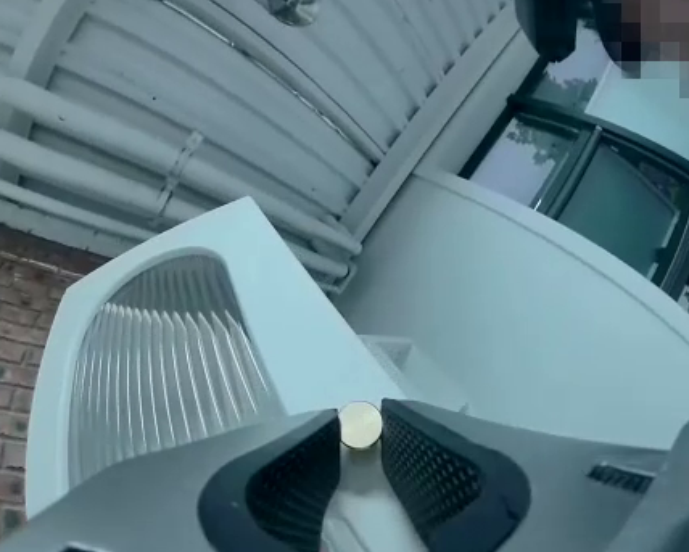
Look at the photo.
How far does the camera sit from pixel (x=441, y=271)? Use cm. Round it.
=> Roughly 122 cm from the viewpoint.
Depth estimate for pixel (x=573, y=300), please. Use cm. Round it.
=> It's roughly 77 cm from the lens.
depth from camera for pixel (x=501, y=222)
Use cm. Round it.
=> Estimated at 107 cm.
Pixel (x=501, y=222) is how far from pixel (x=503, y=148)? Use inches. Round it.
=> Around 33 in, point to point.
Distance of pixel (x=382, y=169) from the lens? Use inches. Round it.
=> 60 in, roughly.
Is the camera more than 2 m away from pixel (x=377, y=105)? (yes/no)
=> no
